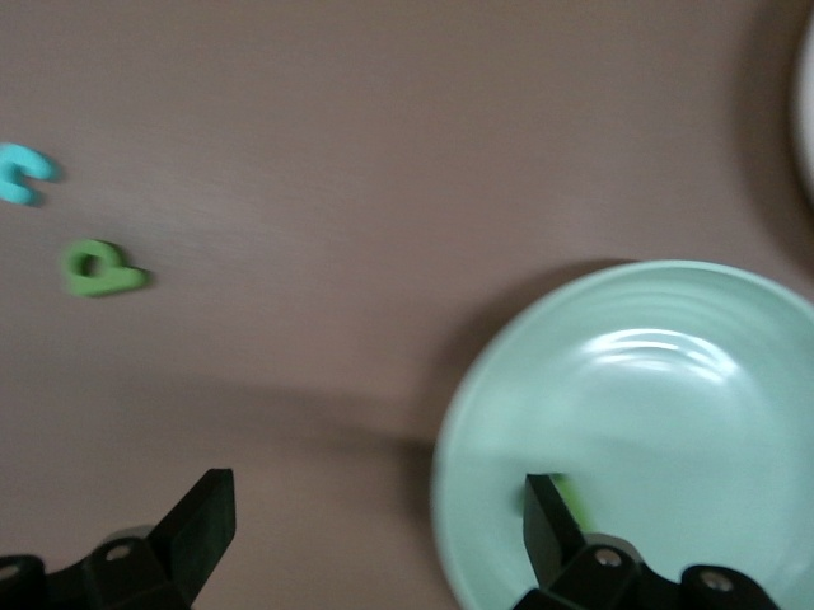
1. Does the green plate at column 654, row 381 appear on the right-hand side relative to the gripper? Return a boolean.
true
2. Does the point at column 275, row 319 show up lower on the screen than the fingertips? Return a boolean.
false
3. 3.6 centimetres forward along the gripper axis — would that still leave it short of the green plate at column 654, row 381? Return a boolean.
true
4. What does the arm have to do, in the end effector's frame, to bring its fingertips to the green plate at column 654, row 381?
12.3 centimetres right, 2.3 centimetres up and 6.6 centimetres forward
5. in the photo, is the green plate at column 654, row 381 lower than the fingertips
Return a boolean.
false
